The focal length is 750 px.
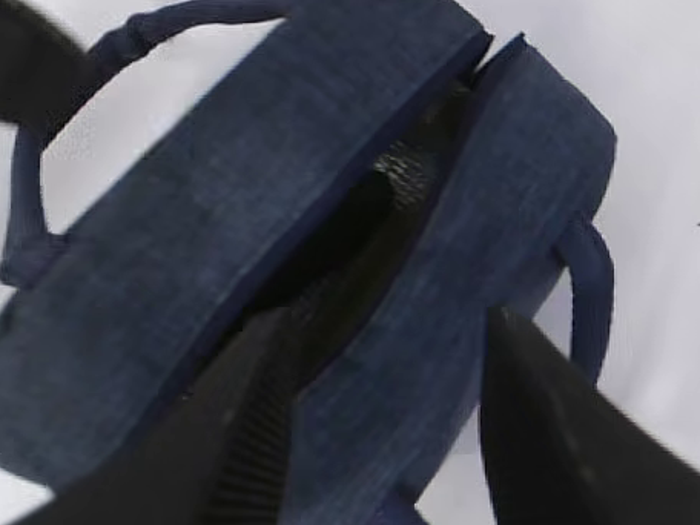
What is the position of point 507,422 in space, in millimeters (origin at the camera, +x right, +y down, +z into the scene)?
(22, 22, 106)

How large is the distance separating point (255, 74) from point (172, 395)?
0.103 meters

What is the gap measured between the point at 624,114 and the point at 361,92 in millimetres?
266

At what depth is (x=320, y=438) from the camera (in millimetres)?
231

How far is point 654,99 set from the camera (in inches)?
17.74

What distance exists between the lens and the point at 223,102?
0.238 m

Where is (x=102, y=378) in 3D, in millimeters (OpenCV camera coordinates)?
(-72, 34, 230)

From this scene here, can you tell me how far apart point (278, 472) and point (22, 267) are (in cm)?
14.8

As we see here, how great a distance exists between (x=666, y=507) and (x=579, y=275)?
0.680ft

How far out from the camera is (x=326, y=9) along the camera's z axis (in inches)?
9.73

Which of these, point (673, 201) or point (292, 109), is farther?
point (673, 201)

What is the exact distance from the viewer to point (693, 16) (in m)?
0.461

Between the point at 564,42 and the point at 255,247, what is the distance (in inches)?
11.86

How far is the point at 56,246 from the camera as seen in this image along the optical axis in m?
0.230

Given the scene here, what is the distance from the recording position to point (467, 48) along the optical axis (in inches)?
10.29

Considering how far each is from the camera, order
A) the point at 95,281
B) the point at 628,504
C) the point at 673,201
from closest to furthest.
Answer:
1. the point at 628,504
2. the point at 95,281
3. the point at 673,201

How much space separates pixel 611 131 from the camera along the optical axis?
10.73 inches

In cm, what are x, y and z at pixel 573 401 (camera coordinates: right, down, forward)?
(2.6, 1.6, 8.9)

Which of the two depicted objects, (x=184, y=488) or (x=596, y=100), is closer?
(x=184, y=488)

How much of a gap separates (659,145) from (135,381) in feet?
1.139

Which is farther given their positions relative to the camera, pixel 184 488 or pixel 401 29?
pixel 401 29

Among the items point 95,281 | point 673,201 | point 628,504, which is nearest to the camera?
point 628,504

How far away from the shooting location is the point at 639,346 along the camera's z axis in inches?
16.78
